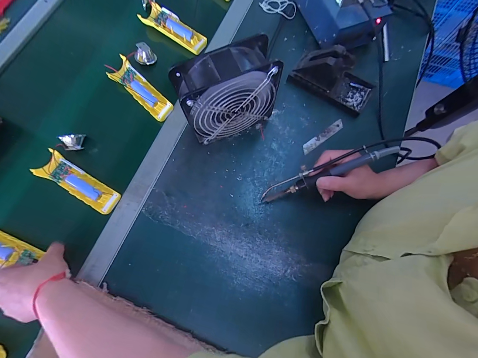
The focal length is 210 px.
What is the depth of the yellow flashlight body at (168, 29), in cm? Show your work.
Edges: (136, 13), (201, 52)
Physical size ≈ 16.2 cm
Size in the image = √((201 - 136)² + (52 - 13)²) = 76 px
Depth = focal length × physical size / size in the image = 210 × 16.2 / 76 = 44.8 cm
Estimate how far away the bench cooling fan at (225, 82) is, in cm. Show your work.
Edges: (180, 106), (283, 63)
Physical size ≈ 18.1 cm
Size in the image = √((283 - 180)² + (106 - 63)²) = 112 px
Depth = focal length × physical size / size in the image = 210 × 18.1 / 112 = 33.9 cm
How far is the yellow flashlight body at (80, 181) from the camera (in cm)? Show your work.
Edges: (46, 163), (113, 209)
Physical size ≈ 14.3 cm
Size in the image = √((113 - 46)² + (209 - 163)²) = 81 px
Depth = focal length × physical size / size in the image = 210 × 14.3 / 81 = 37.1 cm
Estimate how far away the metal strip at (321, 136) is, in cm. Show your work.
Edges: (303, 151), (342, 122)
Physical size ≈ 9.4 cm
Size in the image = √((342 - 303)² + (151 - 122)²) = 49 px
Depth = focal length × physical size / size in the image = 210 × 9.4 / 49 = 40.3 cm
